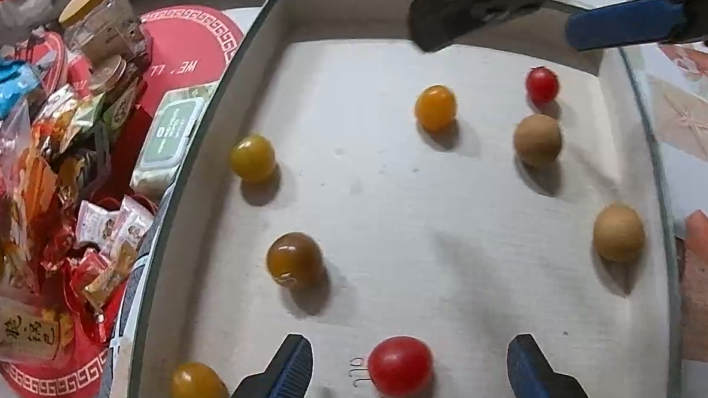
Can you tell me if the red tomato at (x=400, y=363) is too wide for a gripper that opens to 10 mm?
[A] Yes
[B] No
A

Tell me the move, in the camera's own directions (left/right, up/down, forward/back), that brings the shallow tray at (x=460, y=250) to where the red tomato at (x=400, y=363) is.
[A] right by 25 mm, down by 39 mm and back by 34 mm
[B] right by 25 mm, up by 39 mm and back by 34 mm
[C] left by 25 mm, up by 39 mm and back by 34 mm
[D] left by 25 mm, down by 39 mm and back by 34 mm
D

